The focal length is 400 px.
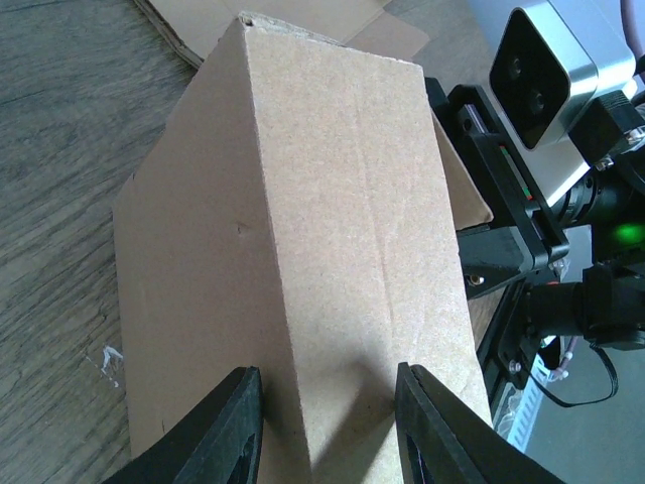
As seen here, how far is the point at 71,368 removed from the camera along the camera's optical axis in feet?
0.68

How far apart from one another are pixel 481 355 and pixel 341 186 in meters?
0.40

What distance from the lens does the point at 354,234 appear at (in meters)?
0.10

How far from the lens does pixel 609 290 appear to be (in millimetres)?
391

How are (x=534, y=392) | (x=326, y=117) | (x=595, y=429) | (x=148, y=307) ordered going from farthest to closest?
(x=595, y=429) → (x=534, y=392) → (x=148, y=307) → (x=326, y=117)

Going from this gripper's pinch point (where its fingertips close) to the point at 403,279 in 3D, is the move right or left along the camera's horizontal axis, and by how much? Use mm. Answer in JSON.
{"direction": "right", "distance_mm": 20}

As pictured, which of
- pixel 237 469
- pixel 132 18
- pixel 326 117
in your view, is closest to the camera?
pixel 237 469

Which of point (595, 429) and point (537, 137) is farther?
point (595, 429)

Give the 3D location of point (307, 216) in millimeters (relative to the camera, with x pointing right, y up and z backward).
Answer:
(-4, 7, -93)

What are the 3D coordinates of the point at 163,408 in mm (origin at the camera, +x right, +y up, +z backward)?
(-70, -70, -167)

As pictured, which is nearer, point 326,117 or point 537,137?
point 326,117

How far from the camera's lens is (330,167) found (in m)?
0.10

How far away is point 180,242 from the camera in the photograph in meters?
0.14

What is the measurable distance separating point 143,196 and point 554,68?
0.17 meters

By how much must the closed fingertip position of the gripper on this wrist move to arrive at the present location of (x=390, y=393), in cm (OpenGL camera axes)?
(1.5, -0.2, -0.1)

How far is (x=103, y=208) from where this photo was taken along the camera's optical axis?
230mm

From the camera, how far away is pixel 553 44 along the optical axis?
0.432 ft

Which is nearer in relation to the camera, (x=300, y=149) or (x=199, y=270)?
(x=300, y=149)

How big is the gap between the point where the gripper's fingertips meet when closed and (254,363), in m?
0.02

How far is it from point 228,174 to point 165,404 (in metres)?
0.11

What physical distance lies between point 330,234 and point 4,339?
0.20 metres

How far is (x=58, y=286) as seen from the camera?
0.21m

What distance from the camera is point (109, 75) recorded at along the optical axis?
24.5cm

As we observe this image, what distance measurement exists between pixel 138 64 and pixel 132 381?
0.652 feet

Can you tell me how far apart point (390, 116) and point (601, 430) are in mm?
680

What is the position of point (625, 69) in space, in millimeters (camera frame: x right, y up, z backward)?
(97, 57, -126)

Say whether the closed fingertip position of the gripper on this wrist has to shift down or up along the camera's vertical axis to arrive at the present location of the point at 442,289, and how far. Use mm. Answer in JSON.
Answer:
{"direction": "up", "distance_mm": 22}
